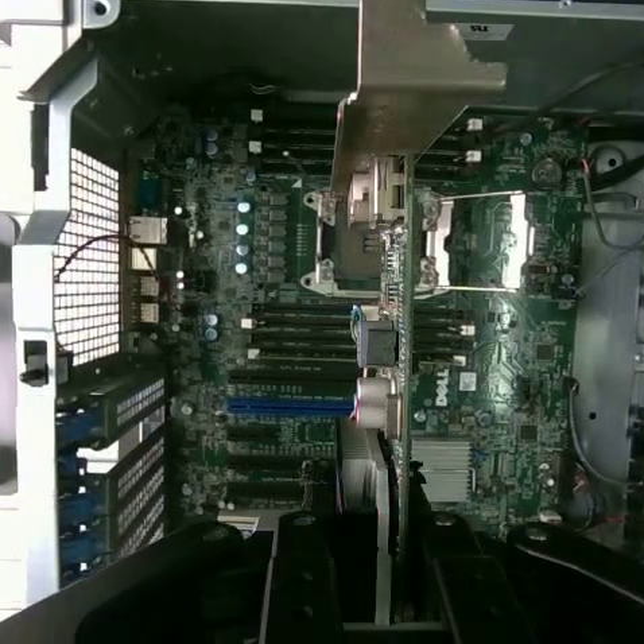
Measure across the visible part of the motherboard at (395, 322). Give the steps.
Actual size ≈ 30.6 cm
Edge pixels: (132, 311), (572, 331)
Size in the image = √((572 − 132)² + (331 − 311)²) = 440 px
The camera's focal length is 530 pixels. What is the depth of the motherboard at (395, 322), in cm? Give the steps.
Depth = focal length × actual size ÷ size in the image = 530 × 30.6 ÷ 440 = 36.9 cm
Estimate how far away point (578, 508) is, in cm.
38.6
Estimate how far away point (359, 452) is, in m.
0.139
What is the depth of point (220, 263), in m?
0.368
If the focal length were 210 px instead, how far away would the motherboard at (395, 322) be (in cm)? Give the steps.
Depth = focal length × actual size ÷ size in the image = 210 × 30.6 ÷ 440 = 14.6 cm
